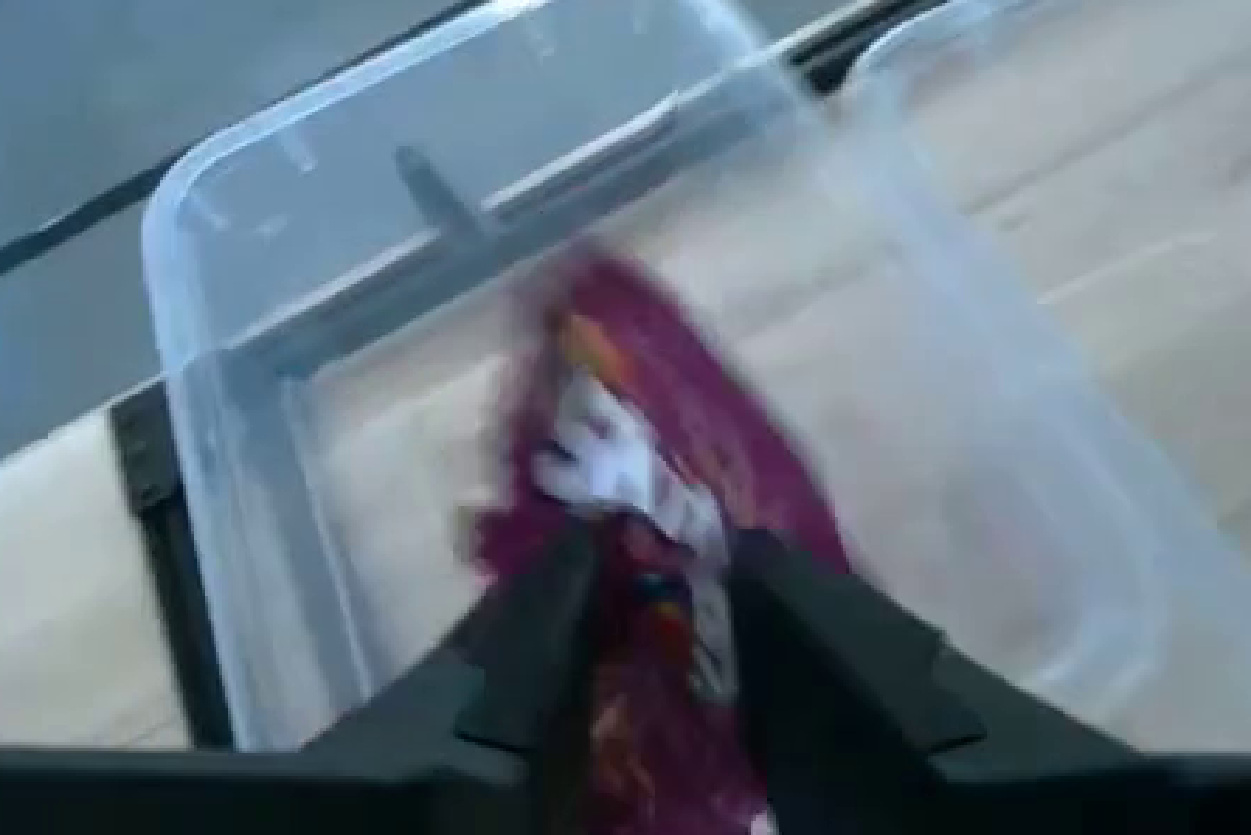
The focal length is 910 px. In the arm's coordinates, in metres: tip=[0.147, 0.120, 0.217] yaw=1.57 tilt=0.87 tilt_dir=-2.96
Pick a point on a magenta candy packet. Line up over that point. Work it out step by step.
Magenta candy packet: at (645, 507)
Going straight down, the gripper lands at: (678, 572)
Offset right in the picture ≈ -0.002 m
Offset up in the picture ≈ 0.005 m
Picture right, in the arm's axes = (cos(yaw), sin(yaw)) = (cos(1.57), sin(1.57)) = (0.001, 1.000)
Picture up, in the arm's axes = (-sin(yaw), cos(yaw)) = (-1.000, 0.001)
Move = offset right * picture right + offset up * picture up = -0.002 * (0.001, 1.000) + 0.005 * (-1.000, 0.001) = (-0.005, -0.002) m
New position = tip + move = (0.147, 0.120) + (-0.005, -0.002) = (0.142, 0.118) m
Length of the move = sqrt((-0.005)^2 + (-0.002)^2) = 0.005 m
Lined up already (within 0.02 m)? 0.005 < 0.02, so yes
